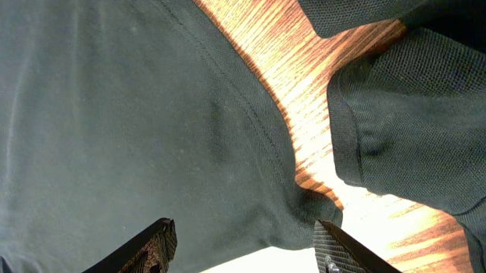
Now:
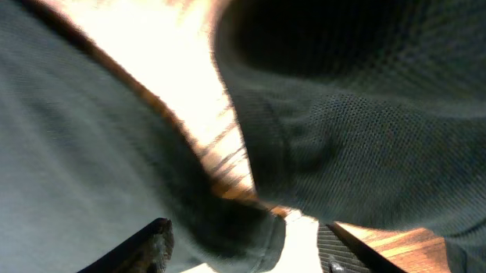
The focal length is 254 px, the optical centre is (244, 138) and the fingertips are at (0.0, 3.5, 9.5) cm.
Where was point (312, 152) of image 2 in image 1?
[374, 146]
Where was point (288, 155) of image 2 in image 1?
[360, 147]
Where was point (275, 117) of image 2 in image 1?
[355, 124]
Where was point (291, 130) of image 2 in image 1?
[363, 132]
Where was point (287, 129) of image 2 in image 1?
[361, 132]
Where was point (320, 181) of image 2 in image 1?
[379, 161]
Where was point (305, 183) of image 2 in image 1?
[370, 162]
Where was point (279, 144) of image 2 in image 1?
[354, 141]
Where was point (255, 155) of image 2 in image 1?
[338, 147]
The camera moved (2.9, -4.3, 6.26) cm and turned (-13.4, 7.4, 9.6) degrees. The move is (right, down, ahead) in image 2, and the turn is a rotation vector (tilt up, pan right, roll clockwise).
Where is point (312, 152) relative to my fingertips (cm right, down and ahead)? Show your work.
Same point in image 1: (374, 146)
Lens distortion: small
Without the rotation = (374, 146) rotated by (13.4, -7.4, -9.6) degrees = (333, 68)
Shift in y = 68 − 152 = -84 px
Pixels from centre = 68 − 138 = -70 px
Depth = (focal length × move down − pixels from centre × move ahead) ÷ shift = (254 × (-4.3) − (-70) × 6.26) ÷ (-84) = (-1092.2 − (-438.2)) ÷ (-84) = -654 ÷ (-84) = 7.8 cm
Right of the camera = (x − centre x) × depth ÷ focal length = (312 − 244) × 7.8 ÷ 254 = 2.1 cm
Down from the camera = (y − centre y) × depth ÷ focal length = (152 − 138) × 7.8 ÷ 254 = 0.4 cm
From the fingertips = (right, down, depth) − fingertips = (2.1, 0.4, 7.8) − (0.0, 3.5, 9.5) = (2.1, -3.1, -1.7) cm
Is that point where the fingertips would close? no
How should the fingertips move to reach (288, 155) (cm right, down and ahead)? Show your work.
Same point in image 1: (360, 147)
Lens distortion: small
Without the rotation = (360, 147) rotated by (13.4, -7.4, -9.6) degrees = (320, 72)
Shift in y = 72 − 155 = -83 px
Pixels from centre = 72 − 138 = -66 px
Depth = (focal length × move down − pixels from centre × move ahead) ÷ shift = (254 × (-4.3) − (-66) × 6.26) ÷ (-83) = (-1092.2 − (-413.16)) ÷ (-83) = -679.04 ÷ (-83) = 8.2 cm
Right of the camera = (x − centre x) × depth ÷ focal length = (288 − 244) × 8.2 ÷ 254 = 1.4 cm
Down from the camera = (y − centre y) × depth ÷ focal length = (155 − 138) × 8.2 ÷ 254 = 0.5 cm
From the fingertips = (right, down, depth) − fingertips = (1.4, 0.5, 8.2) − (0.0, 3.5, 9.5) = (1.4, -3.0, -1.3) cm
Is that point where the fingertips would close? no
